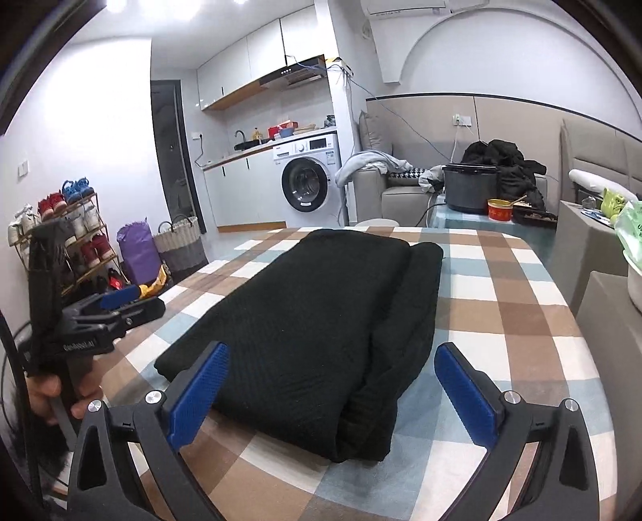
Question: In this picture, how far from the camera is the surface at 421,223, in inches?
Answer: 67.4in

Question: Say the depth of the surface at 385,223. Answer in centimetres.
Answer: 159.5cm

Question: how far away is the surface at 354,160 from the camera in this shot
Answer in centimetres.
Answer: 168.6cm

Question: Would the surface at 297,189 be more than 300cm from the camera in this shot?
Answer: No

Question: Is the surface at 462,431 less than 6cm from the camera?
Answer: No

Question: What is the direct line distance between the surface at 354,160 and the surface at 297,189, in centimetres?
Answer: 78.1cm

